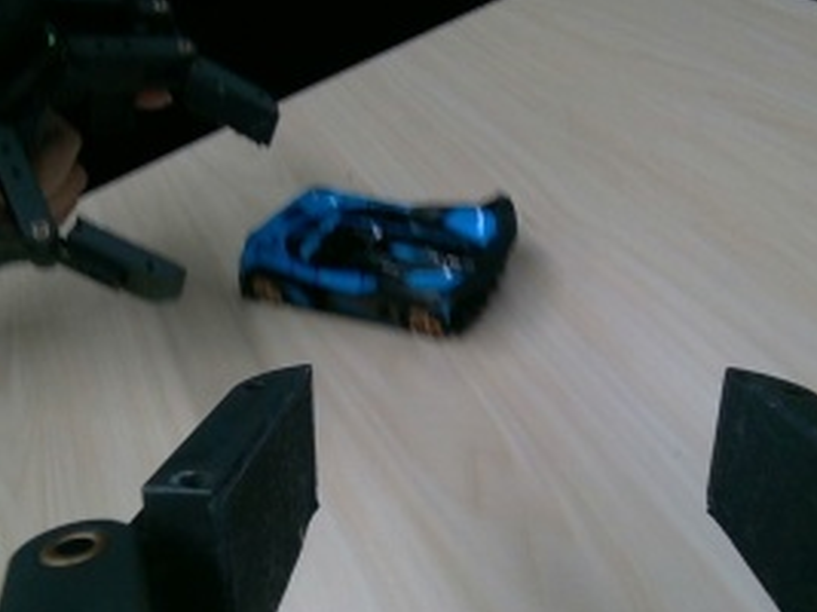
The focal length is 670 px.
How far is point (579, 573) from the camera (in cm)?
22.9
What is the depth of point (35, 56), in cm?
25.1
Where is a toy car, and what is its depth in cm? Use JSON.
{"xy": [353, 255], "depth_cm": 31.9}
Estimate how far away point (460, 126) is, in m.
0.408
